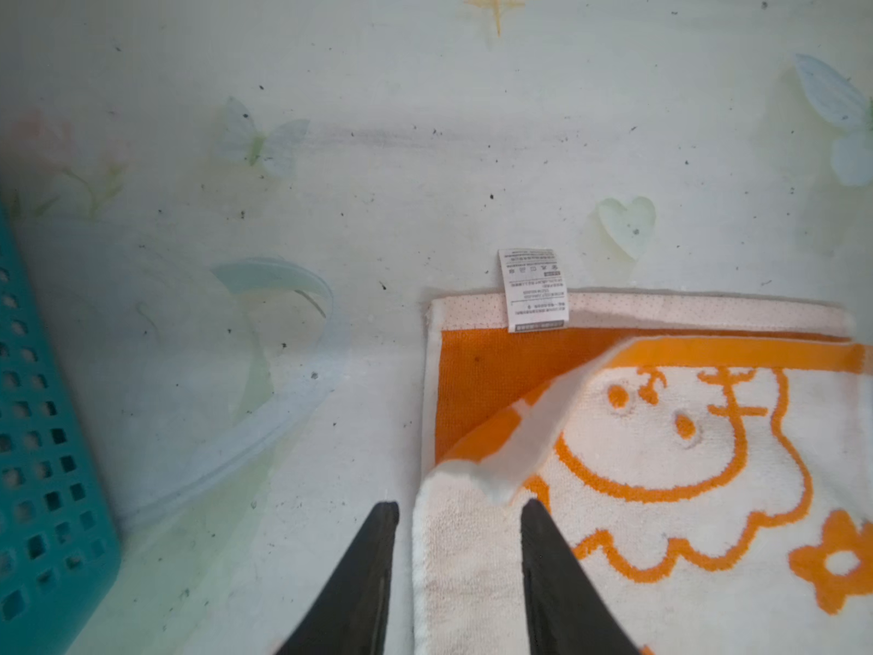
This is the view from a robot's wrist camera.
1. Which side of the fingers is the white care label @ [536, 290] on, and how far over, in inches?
Probably 1.6 inches to the right.
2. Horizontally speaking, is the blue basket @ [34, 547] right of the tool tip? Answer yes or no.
No
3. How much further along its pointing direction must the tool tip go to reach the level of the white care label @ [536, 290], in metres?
Estimated 0.113 metres.
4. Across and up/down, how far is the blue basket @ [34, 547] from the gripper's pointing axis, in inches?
Go 5.2 inches to the left and 1.0 inches down.
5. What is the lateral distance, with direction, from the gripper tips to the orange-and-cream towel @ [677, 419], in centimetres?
Just about 11.6 centimetres to the right.
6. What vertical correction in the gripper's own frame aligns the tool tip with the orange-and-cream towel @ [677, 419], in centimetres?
Shift 4.4 centimetres down.
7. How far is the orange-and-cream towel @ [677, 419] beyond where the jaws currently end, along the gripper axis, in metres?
About 0.086 metres along the axis.
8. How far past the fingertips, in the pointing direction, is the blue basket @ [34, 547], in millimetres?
That'd be 13 millimetres.
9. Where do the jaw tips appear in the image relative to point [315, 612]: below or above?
The jaw tips appear above point [315, 612] in the image.
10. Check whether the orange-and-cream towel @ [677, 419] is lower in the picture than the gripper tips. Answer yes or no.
No.
